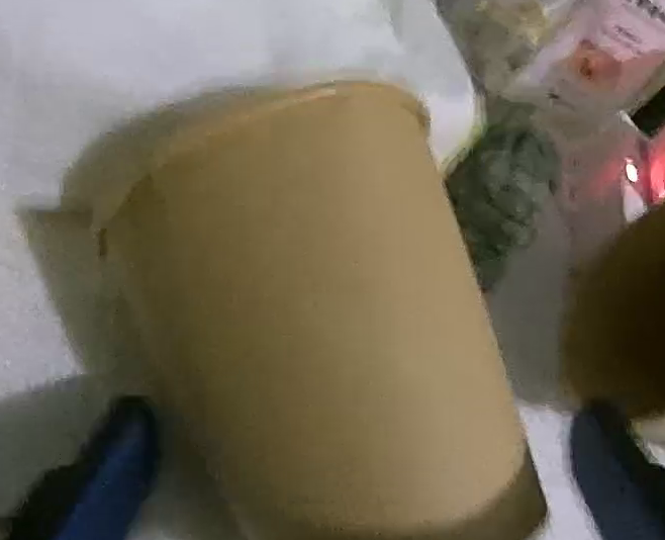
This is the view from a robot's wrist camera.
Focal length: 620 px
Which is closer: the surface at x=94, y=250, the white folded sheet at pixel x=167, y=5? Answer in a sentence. Of the surface at x=94, y=250 and the white folded sheet at pixel x=167, y=5, nearest the camera position is the white folded sheet at pixel x=167, y=5.
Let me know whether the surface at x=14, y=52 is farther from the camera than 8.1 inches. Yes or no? No.
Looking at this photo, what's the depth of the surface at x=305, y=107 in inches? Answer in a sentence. The estimated depth of the surface at x=305, y=107 from the camera is 3.7 inches.
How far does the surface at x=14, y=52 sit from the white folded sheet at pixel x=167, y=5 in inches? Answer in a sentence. The real-world distance between the white folded sheet at pixel x=167, y=5 and the surface at x=14, y=52 is approximately 1.3 inches.
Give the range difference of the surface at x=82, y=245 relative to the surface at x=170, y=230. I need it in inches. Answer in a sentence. The extra depth of the surface at x=82, y=245 over the surface at x=170, y=230 is 1.8 inches.
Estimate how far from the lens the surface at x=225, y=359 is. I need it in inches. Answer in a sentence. The surface at x=225, y=359 appears at a camera distance of 3.6 inches.
